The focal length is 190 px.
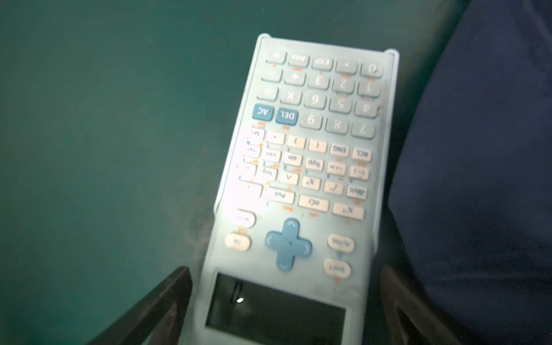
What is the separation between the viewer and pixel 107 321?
10.8 cm

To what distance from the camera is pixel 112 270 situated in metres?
0.114

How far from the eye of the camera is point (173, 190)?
0.119 meters

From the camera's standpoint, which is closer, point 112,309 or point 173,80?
point 112,309

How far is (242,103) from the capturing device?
0.110m

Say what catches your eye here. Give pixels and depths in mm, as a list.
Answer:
- calculator (298,150): 101 mm

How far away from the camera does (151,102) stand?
0.435 ft

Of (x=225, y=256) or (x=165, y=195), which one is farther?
(x=165, y=195)

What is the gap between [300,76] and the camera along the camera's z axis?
0.110 meters

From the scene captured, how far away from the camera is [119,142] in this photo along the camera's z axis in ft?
0.424

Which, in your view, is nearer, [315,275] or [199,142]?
[315,275]

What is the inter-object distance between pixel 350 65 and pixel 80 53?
19.7cm

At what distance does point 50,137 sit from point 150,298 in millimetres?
143

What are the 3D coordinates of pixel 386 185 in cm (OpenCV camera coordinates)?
(6.2, 0.7, 10.8)

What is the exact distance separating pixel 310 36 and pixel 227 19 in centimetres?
6.2

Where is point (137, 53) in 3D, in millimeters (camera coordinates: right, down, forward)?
(-101, -80, 142)

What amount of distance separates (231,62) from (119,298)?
0.151 meters

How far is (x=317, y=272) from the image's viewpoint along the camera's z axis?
0.091 metres
